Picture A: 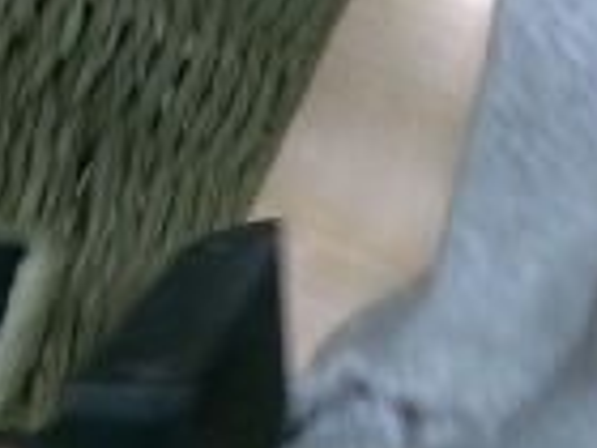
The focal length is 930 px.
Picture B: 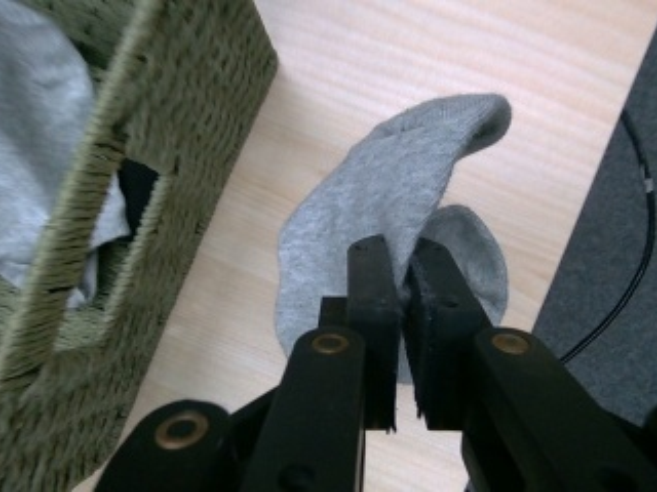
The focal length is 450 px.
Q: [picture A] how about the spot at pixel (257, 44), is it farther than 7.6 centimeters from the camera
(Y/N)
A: Y
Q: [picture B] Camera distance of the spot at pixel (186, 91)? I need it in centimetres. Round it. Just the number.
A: 18
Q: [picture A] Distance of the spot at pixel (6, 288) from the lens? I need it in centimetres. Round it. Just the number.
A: 20
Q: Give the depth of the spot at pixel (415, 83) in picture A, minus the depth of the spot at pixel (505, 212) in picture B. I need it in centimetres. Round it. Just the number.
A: -5
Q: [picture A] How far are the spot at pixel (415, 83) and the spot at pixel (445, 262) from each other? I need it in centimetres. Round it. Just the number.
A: 4
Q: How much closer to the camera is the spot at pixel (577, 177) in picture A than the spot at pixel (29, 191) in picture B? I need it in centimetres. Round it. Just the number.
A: 5
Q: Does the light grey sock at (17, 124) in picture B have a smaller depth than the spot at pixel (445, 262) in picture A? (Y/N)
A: N
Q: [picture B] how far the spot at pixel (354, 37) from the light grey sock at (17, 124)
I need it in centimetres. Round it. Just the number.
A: 18
